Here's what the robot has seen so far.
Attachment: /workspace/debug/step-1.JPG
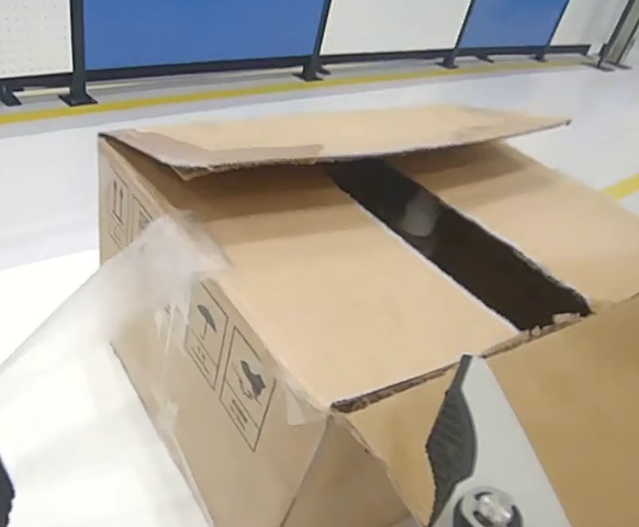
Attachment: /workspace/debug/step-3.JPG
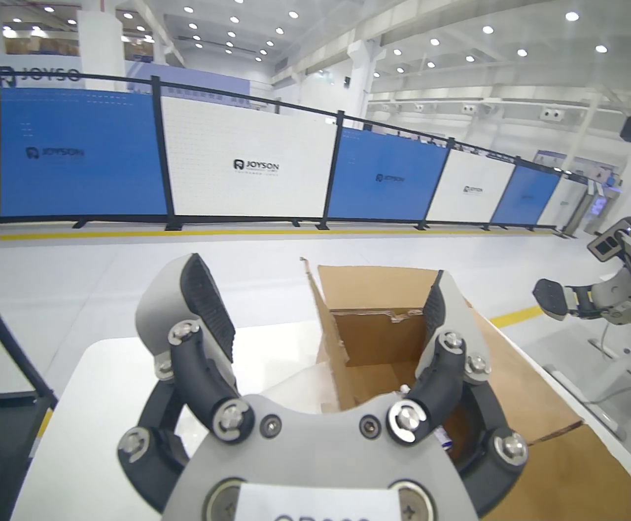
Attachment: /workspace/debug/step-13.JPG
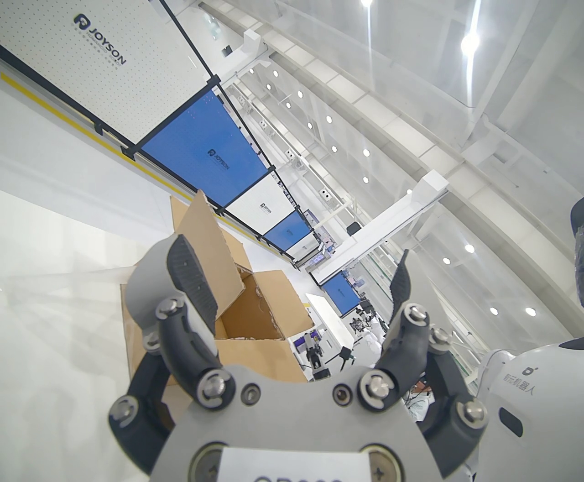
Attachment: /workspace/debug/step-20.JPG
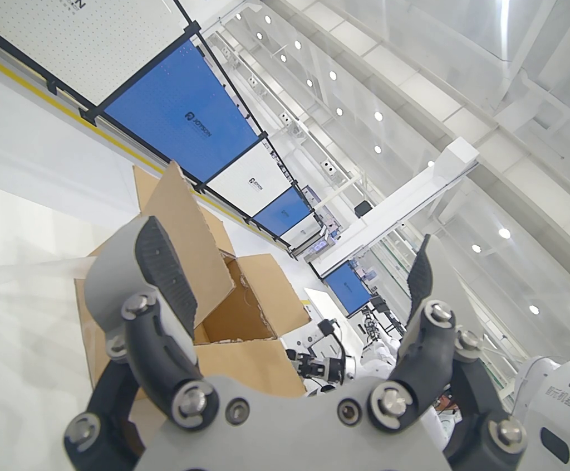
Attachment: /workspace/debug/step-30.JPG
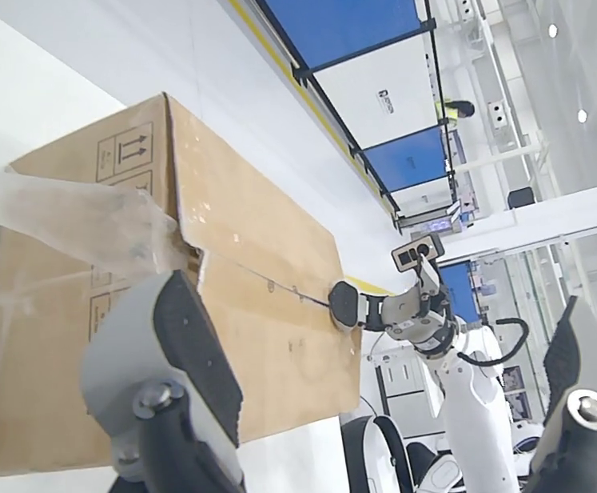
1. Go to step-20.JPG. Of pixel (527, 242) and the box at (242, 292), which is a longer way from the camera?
Pixel (527, 242).
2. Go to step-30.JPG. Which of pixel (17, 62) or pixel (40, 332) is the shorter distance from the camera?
Pixel (40, 332).
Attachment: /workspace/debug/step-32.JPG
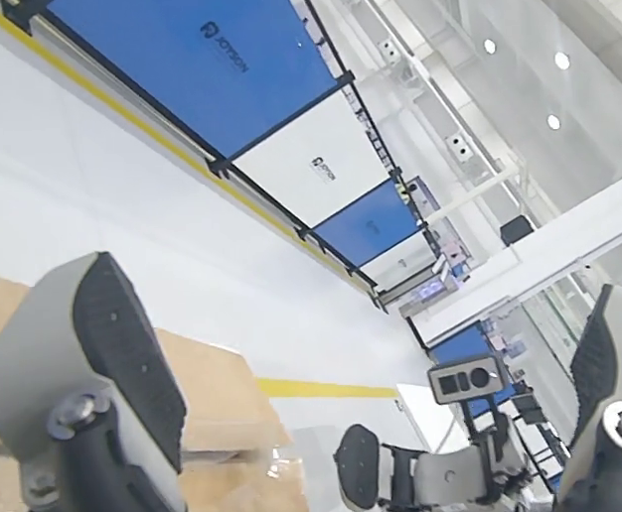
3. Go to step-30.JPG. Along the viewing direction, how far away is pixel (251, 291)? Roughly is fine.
316 mm.
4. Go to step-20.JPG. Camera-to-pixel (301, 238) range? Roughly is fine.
6955 mm.
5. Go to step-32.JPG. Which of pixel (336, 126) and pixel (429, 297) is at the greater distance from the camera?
Pixel (429, 297).
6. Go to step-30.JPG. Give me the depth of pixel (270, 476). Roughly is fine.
541 mm.
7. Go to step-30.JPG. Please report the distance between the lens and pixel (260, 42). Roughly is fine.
2818 mm.
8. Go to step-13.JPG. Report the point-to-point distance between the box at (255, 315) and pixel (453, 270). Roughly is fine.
10820 mm.
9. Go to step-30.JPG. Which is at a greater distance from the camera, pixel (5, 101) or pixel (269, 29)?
Pixel (269, 29).
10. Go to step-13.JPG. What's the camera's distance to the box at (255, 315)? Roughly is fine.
631 mm.
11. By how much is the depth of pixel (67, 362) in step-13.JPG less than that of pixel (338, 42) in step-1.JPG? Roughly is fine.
3123 mm.
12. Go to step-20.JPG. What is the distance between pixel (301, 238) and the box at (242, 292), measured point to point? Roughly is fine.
6319 mm.
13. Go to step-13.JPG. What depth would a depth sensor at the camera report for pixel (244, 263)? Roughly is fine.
689 mm.
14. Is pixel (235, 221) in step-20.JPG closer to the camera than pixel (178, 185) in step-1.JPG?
No.
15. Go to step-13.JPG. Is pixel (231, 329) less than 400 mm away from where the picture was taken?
No.
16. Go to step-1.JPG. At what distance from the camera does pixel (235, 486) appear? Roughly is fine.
253 mm.
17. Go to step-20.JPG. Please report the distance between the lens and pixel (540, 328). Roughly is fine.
7998 mm.
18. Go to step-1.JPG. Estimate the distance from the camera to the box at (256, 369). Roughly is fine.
212 mm.
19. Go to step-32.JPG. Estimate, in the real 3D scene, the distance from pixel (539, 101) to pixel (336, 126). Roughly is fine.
7040 mm.
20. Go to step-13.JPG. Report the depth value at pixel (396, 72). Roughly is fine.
7537 mm.
